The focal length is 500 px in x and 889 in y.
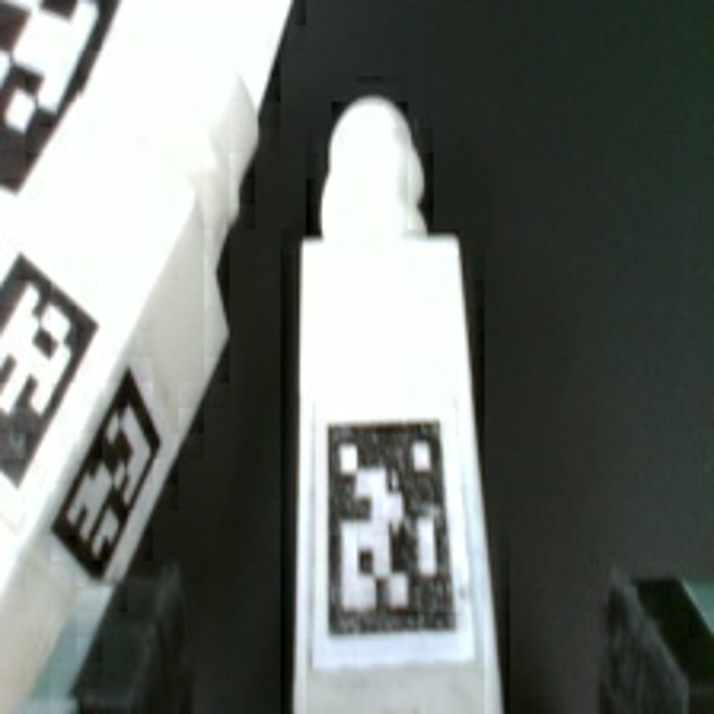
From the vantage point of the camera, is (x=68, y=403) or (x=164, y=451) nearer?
(x=68, y=403)

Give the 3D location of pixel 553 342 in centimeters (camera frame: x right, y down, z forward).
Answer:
(4.8, -0.1, 12.7)

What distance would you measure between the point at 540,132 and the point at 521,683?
8.7cm

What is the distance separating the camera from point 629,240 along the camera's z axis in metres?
0.136

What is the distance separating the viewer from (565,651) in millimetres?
105

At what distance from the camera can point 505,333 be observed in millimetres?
127

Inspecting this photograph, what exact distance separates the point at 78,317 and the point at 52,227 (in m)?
0.014

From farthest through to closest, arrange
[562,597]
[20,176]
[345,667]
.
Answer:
1. [20,176]
2. [562,597]
3. [345,667]

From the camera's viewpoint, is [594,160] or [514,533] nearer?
[514,533]

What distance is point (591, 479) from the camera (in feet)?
0.383

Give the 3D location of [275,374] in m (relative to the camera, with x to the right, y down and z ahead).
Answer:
(-0.021, 0.003, 0.121)

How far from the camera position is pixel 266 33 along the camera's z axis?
15.3 centimetres

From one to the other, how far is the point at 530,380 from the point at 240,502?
0.071m

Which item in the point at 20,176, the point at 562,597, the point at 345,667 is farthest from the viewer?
the point at 20,176

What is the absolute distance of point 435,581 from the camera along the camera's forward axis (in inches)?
3.08

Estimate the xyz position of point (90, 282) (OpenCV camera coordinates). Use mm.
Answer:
(-50, -7, 94)

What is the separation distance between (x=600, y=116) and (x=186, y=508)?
0.129 meters

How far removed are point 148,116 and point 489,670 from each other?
0.092 metres

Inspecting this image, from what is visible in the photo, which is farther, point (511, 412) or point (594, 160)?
point (594, 160)

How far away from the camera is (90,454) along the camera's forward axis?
89 millimetres

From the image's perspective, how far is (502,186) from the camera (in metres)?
0.140

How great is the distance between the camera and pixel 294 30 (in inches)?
6.06
